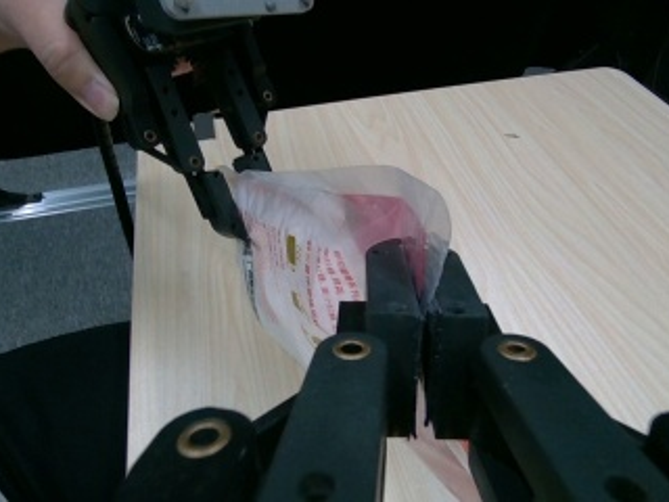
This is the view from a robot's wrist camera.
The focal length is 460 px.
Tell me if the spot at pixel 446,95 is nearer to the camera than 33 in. yep
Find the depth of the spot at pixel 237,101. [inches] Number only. 9.4
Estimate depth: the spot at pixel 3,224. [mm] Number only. 1254
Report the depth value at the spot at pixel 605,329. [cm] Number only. 31.5
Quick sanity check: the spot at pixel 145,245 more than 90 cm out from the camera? nope
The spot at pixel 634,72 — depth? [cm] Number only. 124.4
